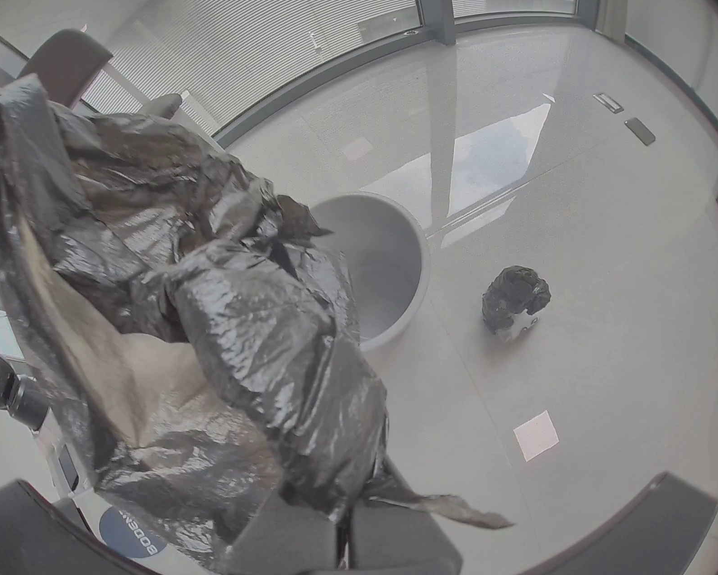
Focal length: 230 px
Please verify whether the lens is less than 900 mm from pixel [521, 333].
Yep.

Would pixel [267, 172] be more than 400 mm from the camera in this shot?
Yep.

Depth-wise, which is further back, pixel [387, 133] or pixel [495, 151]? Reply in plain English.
The more distant is pixel [387, 133].

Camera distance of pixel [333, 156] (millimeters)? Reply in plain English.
691 mm, roughly.

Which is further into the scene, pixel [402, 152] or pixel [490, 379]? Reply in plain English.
pixel [402, 152]

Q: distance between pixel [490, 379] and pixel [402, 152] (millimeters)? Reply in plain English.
623 mm

